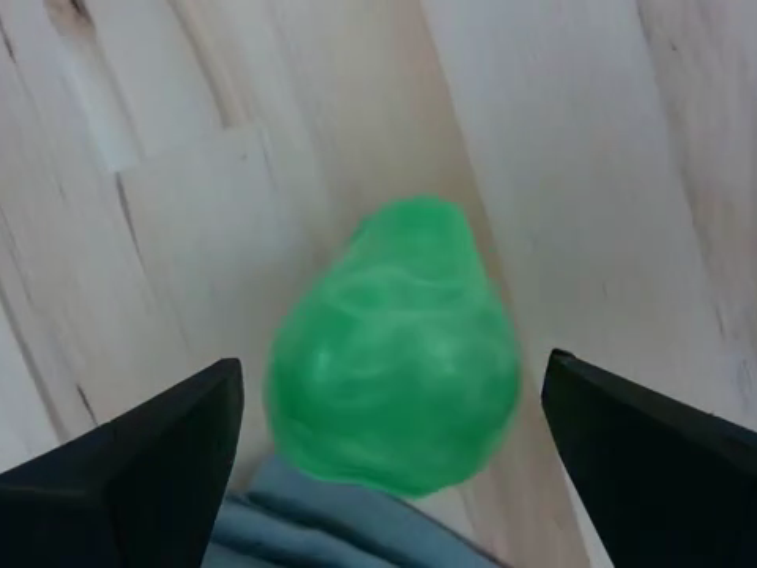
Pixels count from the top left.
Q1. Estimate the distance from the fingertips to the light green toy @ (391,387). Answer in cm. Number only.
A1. 2.3

